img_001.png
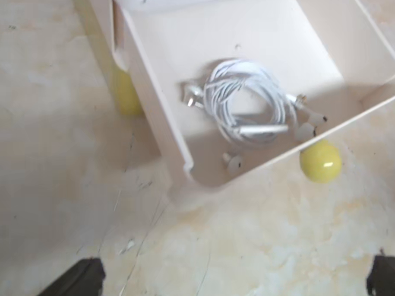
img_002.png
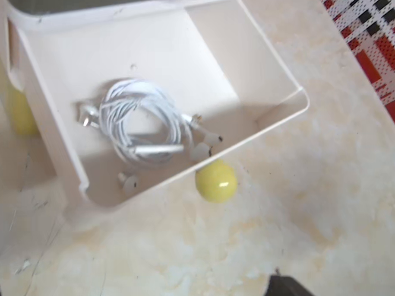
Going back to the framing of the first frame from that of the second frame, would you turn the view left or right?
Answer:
left
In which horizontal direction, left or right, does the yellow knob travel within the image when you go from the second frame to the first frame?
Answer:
right
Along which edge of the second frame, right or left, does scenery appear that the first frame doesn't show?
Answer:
right
